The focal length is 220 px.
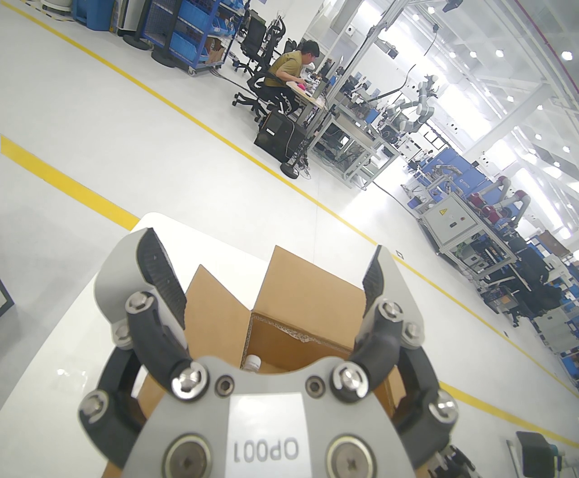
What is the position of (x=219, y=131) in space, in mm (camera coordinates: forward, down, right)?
(2392, -1162, -619)

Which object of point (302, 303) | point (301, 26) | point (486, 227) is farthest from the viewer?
point (301, 26)

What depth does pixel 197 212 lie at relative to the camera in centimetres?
150.7

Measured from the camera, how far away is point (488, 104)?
5.37 meters

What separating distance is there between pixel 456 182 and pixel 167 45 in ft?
21.84

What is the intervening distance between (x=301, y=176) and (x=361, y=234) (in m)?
1.07

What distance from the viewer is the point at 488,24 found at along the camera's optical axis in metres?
4.02

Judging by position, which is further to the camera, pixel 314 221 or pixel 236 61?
pixel 236 61

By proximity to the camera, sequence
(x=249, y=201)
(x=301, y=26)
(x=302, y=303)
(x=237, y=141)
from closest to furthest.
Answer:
1. (x=302, y=303)
2. (x=249, y=201)
3. (x=237, y=141)
4. (x=301, y=26)

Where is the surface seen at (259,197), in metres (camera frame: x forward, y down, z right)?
(2.021, -0.360, -0.147)

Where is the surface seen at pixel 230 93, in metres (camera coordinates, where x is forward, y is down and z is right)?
(3.296, -2.198, -0.693)

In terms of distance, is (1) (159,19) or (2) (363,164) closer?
(1) (159,19)

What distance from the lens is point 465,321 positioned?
2831 mm

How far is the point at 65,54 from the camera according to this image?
1740mm

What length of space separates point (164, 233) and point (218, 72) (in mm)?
4250

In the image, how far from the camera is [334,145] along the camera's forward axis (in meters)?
4.04

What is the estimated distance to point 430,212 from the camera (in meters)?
4.61

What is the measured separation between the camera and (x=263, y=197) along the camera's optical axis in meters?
2.05

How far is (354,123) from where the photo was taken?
335.1 centimetres

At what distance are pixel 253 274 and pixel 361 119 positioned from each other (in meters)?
3.85

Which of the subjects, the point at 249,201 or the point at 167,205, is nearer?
the point at 167,205

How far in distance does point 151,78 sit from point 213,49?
1.32 meters

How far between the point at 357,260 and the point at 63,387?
2.30m
